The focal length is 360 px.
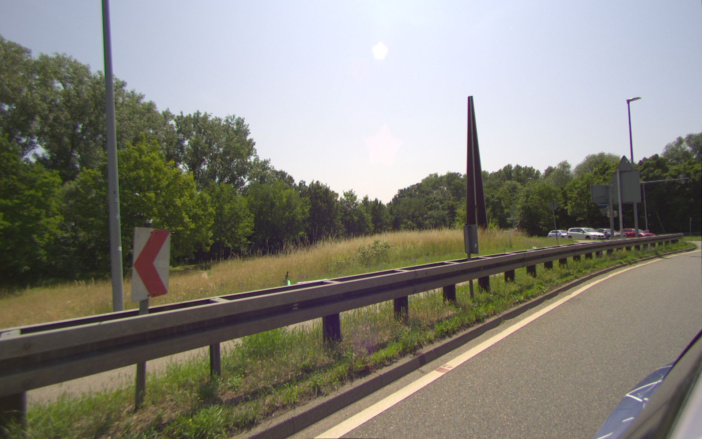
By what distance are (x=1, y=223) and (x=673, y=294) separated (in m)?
37.6

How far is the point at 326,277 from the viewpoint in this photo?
10397 mm

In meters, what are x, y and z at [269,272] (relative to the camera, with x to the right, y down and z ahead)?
(-2.33, 1.68, 11.03)

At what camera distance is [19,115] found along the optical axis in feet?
158

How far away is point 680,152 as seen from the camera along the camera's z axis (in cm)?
6877

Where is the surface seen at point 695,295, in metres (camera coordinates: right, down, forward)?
(7.01, 1.54, 7.28)

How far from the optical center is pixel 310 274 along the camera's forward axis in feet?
37.9

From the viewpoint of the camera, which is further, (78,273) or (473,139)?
(78,273)

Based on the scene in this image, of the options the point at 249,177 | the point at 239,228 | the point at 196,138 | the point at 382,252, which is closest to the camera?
the point at 382,252

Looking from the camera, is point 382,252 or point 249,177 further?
point 249,177

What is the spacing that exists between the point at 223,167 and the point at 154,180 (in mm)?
33289

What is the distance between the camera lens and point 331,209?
75.2m

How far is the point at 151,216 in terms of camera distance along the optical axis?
3722 cm

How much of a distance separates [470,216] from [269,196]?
36.7m

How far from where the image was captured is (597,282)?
8.91 m

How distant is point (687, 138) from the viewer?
228 ft

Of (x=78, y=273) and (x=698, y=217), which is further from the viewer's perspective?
(x=698, y=217)

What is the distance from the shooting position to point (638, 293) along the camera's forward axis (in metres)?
7.53

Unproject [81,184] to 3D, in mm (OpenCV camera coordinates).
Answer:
(-28301, -3116, 38775)

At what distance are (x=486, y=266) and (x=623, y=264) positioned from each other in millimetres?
8947

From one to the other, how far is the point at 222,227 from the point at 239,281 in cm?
4555

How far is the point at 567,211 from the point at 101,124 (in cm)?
8566

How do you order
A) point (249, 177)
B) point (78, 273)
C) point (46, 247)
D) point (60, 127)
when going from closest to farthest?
point (46, 247) < point (78, 273) < point (60, 127) < point (249, 177)
